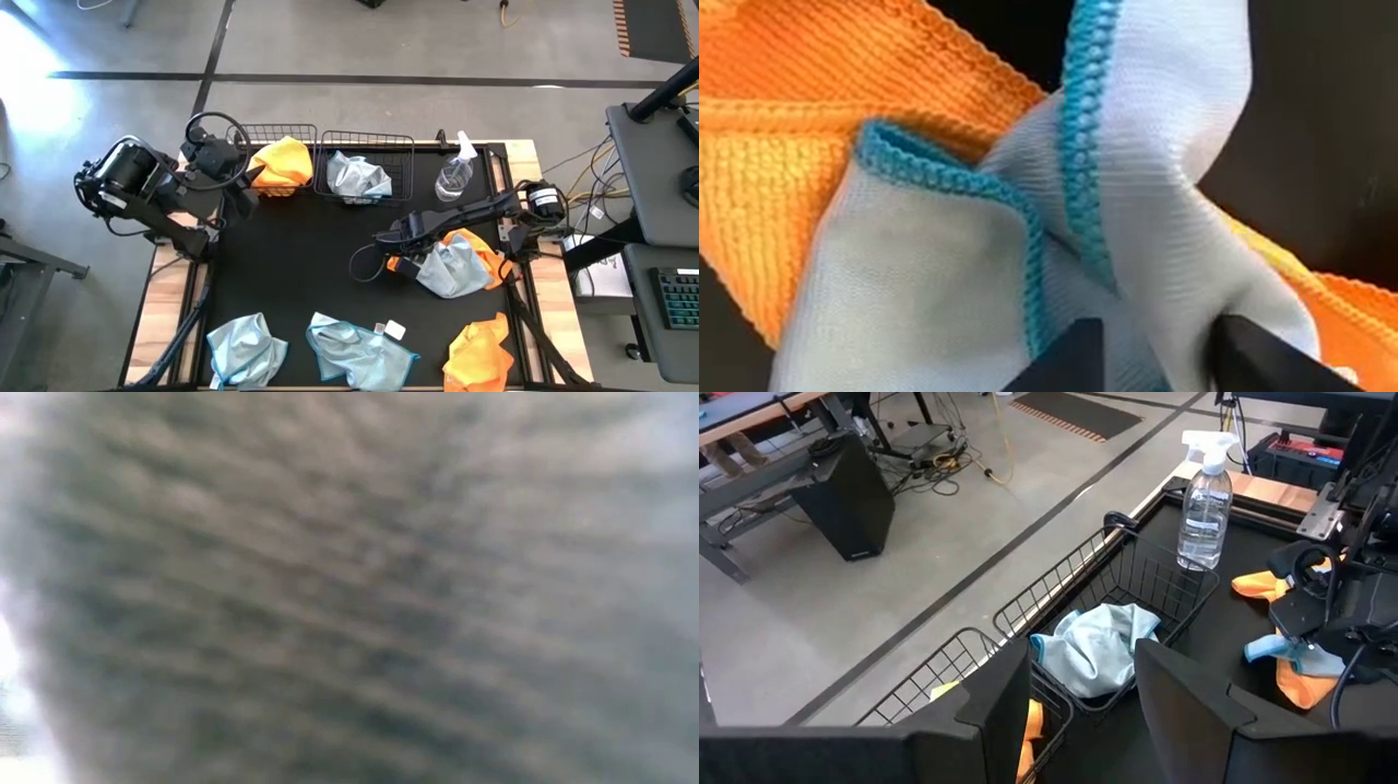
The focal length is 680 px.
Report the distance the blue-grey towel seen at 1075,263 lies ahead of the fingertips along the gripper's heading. 0.9 cm
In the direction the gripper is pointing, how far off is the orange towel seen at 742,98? 1.5 cm
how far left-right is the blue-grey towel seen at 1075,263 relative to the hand left: 1.6 cm
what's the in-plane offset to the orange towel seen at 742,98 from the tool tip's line left: 7.0 cm, then up: 3.8 cm
